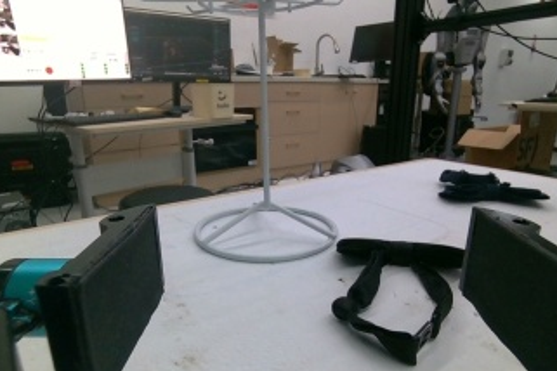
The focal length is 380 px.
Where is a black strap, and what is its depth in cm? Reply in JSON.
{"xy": [415, 255], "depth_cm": 28.9}
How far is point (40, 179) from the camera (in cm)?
241.0
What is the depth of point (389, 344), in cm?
19.4
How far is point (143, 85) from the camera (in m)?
2.40
